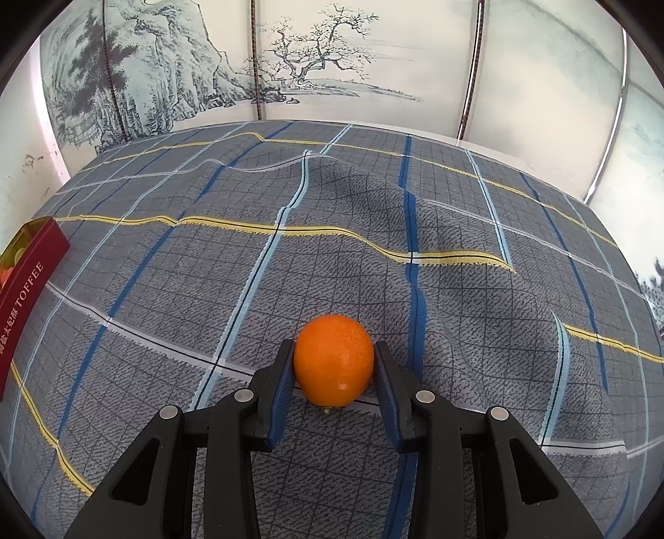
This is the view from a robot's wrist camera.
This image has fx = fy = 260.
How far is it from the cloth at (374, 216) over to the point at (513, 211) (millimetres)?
183 mm.
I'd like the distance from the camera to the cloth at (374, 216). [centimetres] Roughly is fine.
19 cm.
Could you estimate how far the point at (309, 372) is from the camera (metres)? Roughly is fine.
0.10 m.
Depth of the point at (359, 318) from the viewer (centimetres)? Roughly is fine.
13 cm.
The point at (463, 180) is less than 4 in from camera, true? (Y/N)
N.
